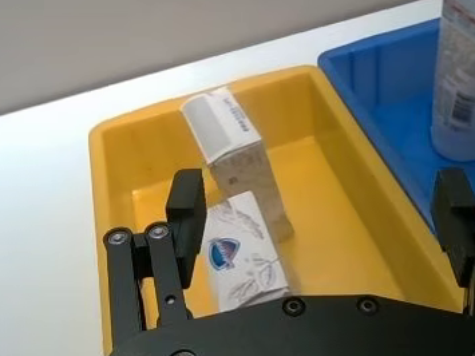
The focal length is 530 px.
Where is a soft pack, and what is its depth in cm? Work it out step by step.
Position in the image: (242, 248)
Opposite edges: (206, 259), (270, 242)
Size in pixels = sqrt((270 - 206)**2 + (259 - 242)**2) = 66 px
True size ~ 3.2 cm
Distance from the camera = focal length * true size / size in pixels = 530 * 3.2 / 66 = 25.7 cm
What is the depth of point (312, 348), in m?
0.110
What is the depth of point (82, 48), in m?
0.497
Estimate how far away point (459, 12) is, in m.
0.363
